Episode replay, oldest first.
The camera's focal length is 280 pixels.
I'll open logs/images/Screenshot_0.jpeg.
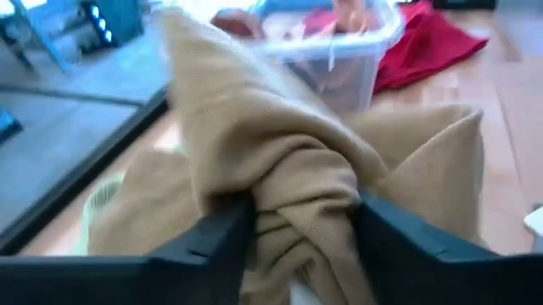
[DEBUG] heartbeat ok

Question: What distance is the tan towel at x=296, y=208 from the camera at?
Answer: Somewhere near 9.1 cm.

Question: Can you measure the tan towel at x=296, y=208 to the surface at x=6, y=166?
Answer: 245.7 cm

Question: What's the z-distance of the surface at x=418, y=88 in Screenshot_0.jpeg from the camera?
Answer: Estimated at 40.7 cm.

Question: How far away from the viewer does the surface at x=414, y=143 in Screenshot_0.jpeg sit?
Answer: Its depth is about 14.2 cm.

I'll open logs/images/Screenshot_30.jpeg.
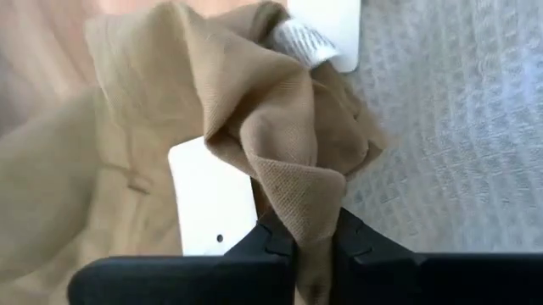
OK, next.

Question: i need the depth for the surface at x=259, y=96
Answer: Depth: 10.9 cm.

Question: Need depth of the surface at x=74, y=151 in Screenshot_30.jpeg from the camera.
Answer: I'd estimate 17.2 cm.

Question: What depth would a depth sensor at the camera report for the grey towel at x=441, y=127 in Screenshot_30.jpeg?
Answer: 13.6 cm from the camera.

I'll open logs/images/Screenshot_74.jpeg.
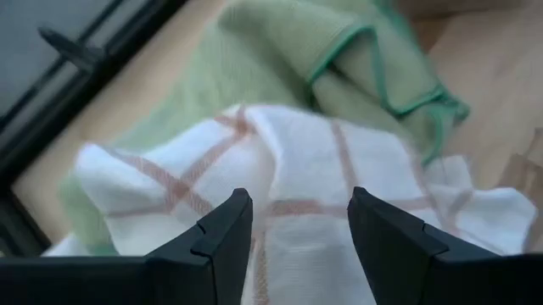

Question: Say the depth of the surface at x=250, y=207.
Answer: Looks like 9.4 cm.

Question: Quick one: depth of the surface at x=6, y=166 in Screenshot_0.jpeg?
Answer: It's about 179.3 cm away.

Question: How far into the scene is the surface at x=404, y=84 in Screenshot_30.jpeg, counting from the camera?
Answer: 14.2 cm from the camera.

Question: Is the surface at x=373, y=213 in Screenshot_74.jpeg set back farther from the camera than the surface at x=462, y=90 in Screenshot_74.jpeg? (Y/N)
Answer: N

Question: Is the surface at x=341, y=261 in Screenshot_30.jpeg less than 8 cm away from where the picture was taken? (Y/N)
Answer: Y

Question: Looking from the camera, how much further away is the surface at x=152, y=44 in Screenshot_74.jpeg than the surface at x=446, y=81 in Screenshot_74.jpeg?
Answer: I'd say 10.9 cm.

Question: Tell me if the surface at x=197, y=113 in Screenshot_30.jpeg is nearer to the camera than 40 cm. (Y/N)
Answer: Y

